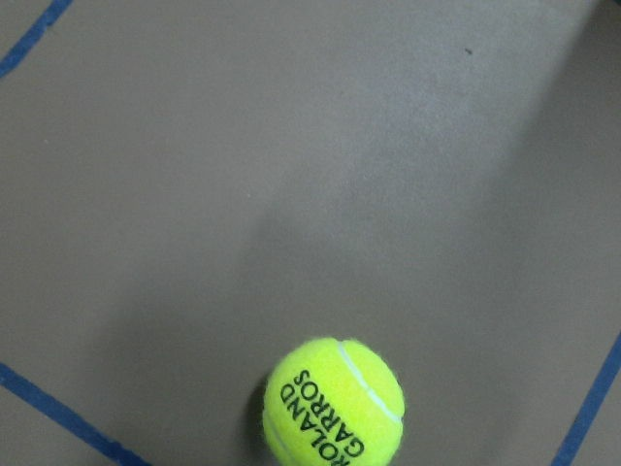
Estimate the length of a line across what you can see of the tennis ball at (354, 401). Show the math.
Real size ≈ 6.6 cm
Edges: (264, 401), (404, 401)
Size in the image = 404 - 264 = 140 px
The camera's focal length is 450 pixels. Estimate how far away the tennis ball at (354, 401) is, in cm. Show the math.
Depth = focal length × real size / size in the image = 450 × 6.6 / 140 = 21.2 cm
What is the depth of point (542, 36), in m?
0.291
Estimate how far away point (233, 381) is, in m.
0.254
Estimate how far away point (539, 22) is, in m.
0.292
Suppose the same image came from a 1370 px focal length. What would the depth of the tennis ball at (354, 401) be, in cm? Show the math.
Depth = focal length × real size / size in the image = 1370 × 6.6 / 140 = 64.6 cm
